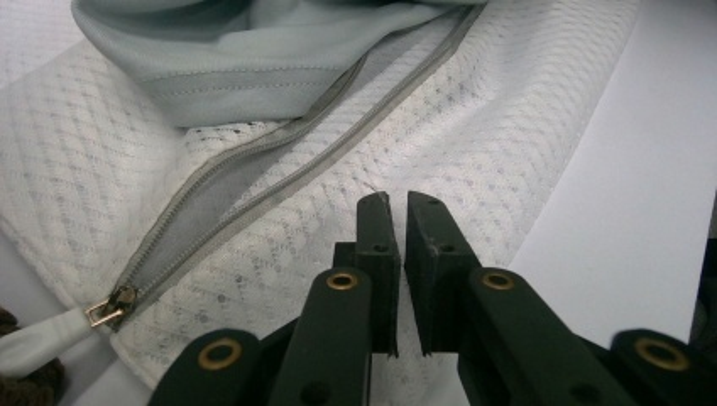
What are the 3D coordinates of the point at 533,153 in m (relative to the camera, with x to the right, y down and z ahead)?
(0.062, -0.017, 0.128)

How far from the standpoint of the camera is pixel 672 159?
132mm

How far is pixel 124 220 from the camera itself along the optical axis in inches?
4.45

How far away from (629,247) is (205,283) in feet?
0.428

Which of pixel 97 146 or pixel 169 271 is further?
pixel 97 146

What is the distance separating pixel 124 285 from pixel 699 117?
20.9 cm

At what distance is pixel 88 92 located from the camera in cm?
14.0

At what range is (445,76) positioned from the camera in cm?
14.2

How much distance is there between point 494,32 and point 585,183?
0.079 m

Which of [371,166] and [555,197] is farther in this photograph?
[555,197]

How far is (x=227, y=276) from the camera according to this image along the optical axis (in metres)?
0.100

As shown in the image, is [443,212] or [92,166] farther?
[92,166]

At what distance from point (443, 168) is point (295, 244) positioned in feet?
0.156

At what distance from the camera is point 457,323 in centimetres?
7.2

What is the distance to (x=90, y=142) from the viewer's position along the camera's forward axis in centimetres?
12.8

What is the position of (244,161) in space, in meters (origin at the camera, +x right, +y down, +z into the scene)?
(-0.037, -0.013, 0.120)

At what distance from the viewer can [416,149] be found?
116 mm
